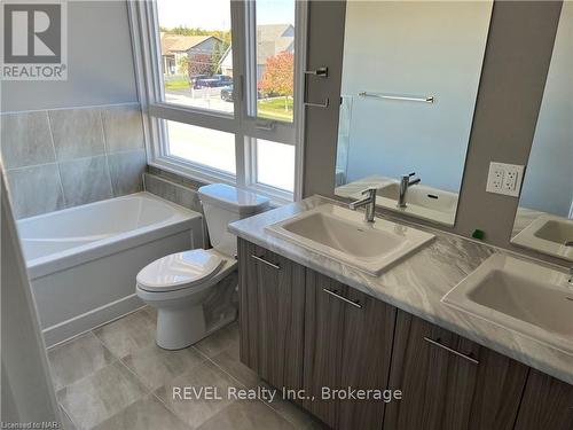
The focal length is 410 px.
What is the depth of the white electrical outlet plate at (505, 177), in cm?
146.3
